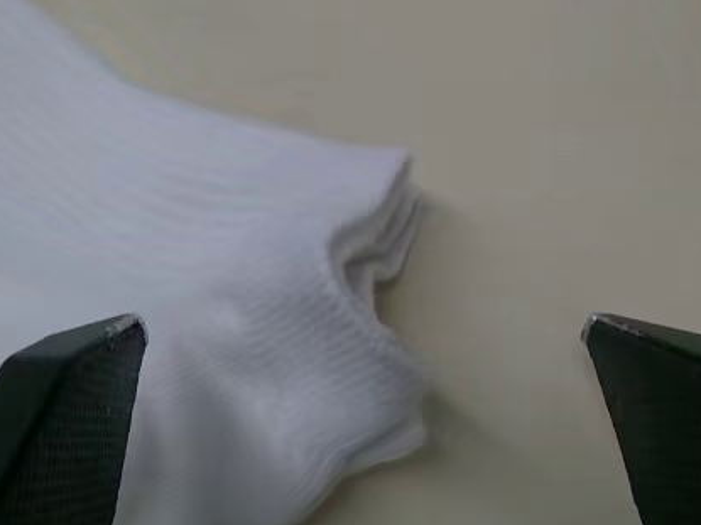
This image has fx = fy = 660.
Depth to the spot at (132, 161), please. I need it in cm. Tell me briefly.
The z-distance from the camera to the spot at (132, 161) is 14.2 centimeters.
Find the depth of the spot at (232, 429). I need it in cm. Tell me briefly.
Looking through the camera, the spot at (232, 429) is about 10.6 centimeters away.
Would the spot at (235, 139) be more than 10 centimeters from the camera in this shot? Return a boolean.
true
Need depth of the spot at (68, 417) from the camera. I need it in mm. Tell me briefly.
The range from the camera to the spot at (68, 417) is 69 millimeters.
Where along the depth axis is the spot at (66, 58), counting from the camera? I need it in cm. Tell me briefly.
The z-distance from the camera to the spot at (66, 58) is 16.2 centimeters.
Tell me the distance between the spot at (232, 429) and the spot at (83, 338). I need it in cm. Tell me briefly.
Straight-line distance, the spot at (232, 429) to the spot at (83, 338): 3.4 centimeters.
